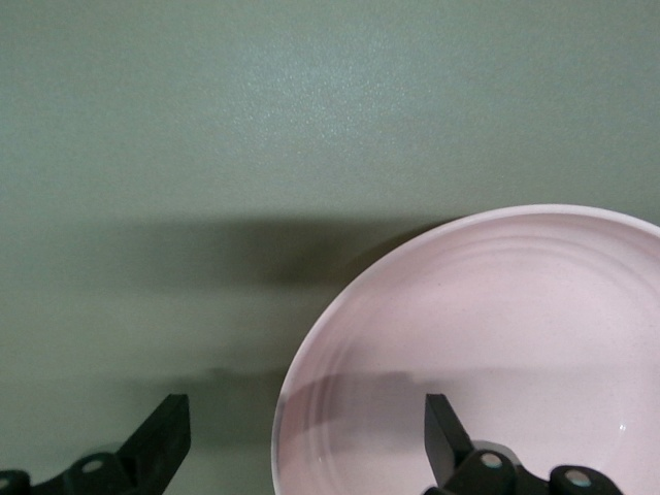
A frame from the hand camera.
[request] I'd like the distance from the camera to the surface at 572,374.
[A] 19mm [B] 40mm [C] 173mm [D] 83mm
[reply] [C] 173mm
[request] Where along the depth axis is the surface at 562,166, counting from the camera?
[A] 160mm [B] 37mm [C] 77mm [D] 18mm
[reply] [A] 160mm
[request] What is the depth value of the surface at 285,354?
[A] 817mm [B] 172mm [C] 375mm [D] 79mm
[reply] [B] 172mm
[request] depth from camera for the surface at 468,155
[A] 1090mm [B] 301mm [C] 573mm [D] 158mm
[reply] [D] 158mm
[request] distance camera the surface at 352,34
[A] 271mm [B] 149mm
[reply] [B] 149mm
